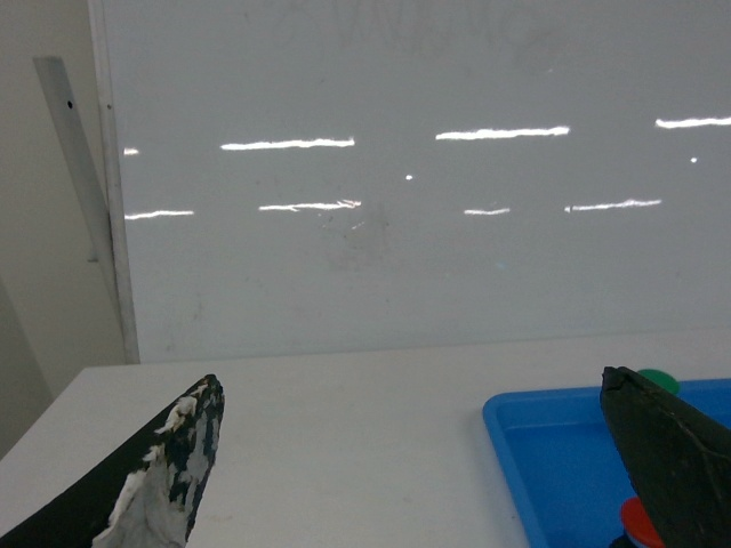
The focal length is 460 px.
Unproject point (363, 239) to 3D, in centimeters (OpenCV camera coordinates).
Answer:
(-1.9, -6.6, 63.6)

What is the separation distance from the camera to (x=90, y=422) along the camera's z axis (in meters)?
0.53

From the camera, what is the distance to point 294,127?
608 mm

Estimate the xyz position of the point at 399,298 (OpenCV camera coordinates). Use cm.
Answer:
(3.0, 1.6, 65.0)

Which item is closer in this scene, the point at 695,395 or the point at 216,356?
the point at 695,395

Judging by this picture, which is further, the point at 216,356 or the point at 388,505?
the point at 216,356

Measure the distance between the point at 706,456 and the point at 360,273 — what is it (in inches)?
22.72

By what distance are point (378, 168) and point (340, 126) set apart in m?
0.07

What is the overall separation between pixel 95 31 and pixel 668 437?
0.73 meters

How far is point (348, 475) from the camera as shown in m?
0.45

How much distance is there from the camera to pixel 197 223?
2.043 ft

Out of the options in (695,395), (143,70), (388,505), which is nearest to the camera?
(388,505)

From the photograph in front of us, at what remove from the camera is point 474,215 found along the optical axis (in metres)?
0.64

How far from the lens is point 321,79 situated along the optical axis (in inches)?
23.60

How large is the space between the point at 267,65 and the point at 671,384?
0.58 metres

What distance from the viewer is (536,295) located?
0.66 metres

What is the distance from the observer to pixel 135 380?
23.51 inches

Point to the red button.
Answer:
(631, 525)

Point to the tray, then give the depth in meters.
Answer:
(509,422), 0.484 meters
